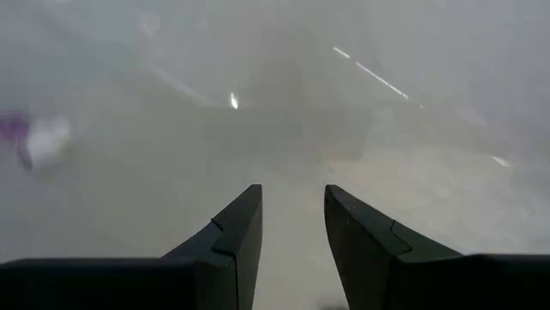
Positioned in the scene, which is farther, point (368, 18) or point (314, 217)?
point (314, 217)

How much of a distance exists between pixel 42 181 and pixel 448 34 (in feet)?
0.858

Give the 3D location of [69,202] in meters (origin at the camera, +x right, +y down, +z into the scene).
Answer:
(-0.134, 0.032, 0.182)

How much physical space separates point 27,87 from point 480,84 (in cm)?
26.7

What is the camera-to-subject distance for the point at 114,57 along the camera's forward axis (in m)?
0.160

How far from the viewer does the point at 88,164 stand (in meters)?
0.176

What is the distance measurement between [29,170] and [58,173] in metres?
0.018

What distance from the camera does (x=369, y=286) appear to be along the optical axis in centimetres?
7.1

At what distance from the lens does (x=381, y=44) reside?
0.156 metres

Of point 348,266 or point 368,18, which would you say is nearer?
point 348,266

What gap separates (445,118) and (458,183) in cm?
4.3

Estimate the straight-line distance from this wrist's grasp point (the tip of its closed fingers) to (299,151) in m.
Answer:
0.066

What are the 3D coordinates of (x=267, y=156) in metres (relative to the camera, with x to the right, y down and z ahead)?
(-0.003, 0.001, 0.173)

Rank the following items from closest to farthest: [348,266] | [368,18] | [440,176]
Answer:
1. [348,266]
2. [368,18]
3. [440,176]

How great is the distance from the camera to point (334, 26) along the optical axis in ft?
0.506

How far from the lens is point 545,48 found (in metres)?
0.155

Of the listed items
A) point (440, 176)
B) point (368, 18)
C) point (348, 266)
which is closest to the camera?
point (348, 266)

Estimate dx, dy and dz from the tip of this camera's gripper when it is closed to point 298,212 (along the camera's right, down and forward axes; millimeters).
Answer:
(6, 19, 72)

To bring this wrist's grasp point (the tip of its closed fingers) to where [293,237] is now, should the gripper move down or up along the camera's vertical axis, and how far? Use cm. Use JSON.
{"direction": "down", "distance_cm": 3.6}

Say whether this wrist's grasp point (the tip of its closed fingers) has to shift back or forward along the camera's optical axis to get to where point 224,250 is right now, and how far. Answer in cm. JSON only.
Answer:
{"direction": "back", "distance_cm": 4.8}

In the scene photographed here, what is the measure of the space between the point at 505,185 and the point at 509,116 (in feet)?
0.143

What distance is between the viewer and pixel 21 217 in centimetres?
18.6

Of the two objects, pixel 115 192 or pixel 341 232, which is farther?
pixel 115 192

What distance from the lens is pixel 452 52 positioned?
156mm

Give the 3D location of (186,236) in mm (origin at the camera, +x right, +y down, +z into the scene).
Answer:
(-58, 55, 187)

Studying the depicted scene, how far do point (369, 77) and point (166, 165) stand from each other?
0.438 feet

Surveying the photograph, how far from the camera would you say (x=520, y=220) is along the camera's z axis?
0.180m
